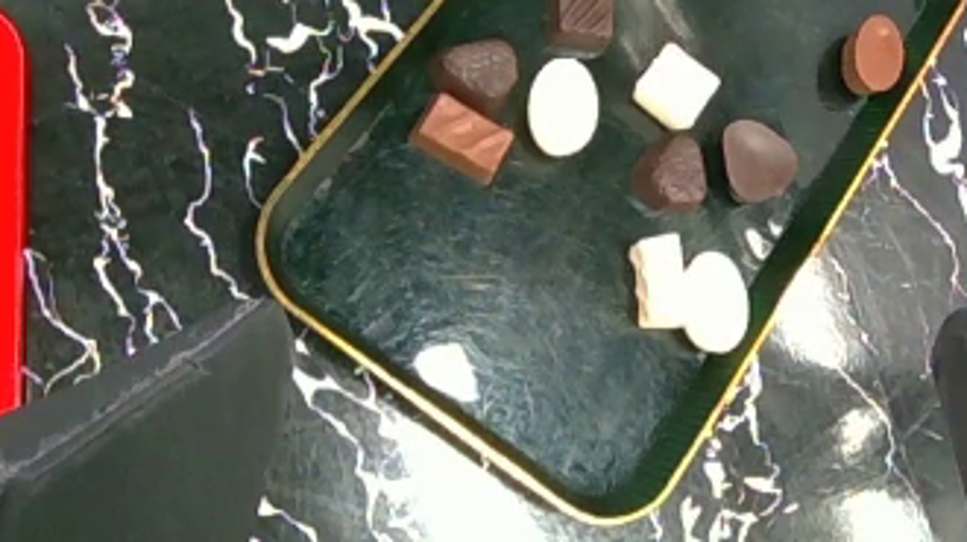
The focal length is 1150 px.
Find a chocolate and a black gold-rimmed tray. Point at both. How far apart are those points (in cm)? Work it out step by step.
Chocolate: pixel (757, 159), depth ≈ 46.8 cm
Black gold-rimmed tray: pixel (484, 300), depth ≈ 43.9 cm
Difference across the image ≈ 12.1 cm
Depth difference = 46.8 - 43.9 = 2.9 cm
Straight-line distance = √(difference across the image² + depth difference²) = √(12.1² + 2.9²) = 12.4 cm
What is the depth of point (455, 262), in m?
0.44
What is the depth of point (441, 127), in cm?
43.2
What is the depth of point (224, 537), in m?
0.12
